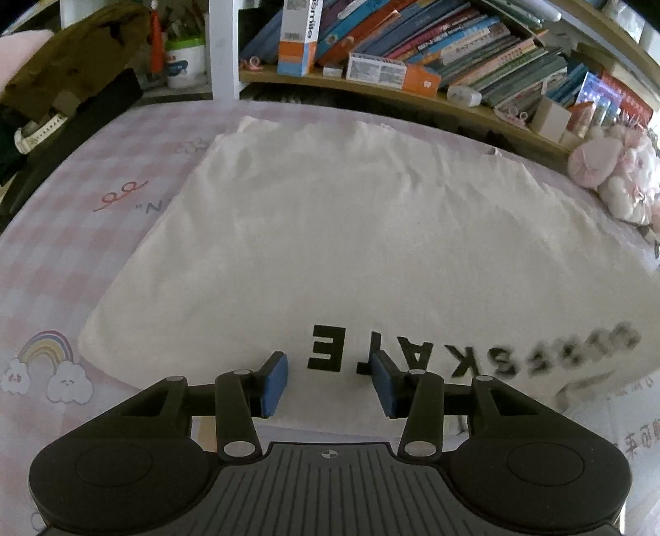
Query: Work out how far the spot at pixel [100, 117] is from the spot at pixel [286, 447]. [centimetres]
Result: 52.8 centimeters
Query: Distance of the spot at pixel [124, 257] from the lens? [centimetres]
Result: 20.0 centimeters
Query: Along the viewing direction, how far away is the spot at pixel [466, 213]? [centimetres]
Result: 27.3 centimeters
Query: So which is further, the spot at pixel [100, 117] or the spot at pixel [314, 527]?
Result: the spot at pixel [100, 117]
